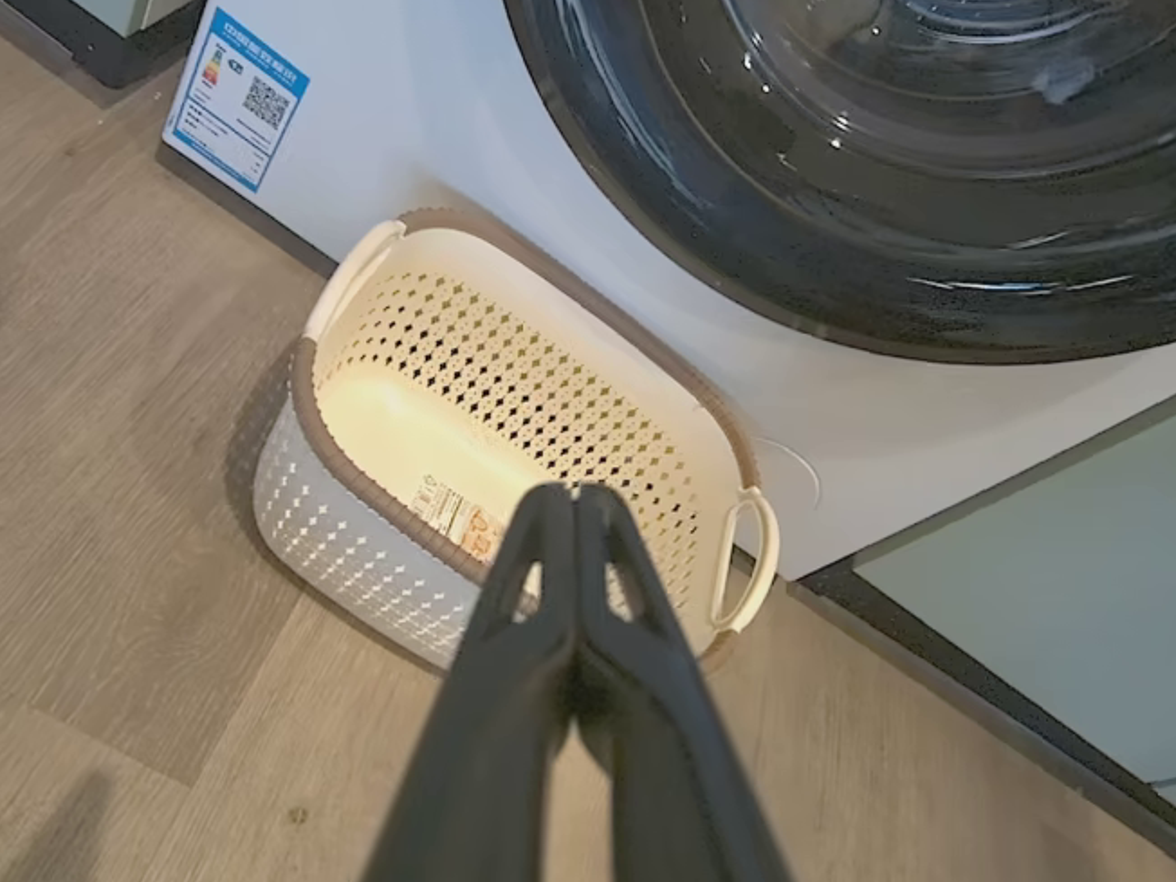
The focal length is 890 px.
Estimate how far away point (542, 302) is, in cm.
59.1
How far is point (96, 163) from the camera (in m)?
0.605
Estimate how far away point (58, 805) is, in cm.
40.6
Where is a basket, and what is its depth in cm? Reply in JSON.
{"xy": [487, 390], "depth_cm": 63.7}
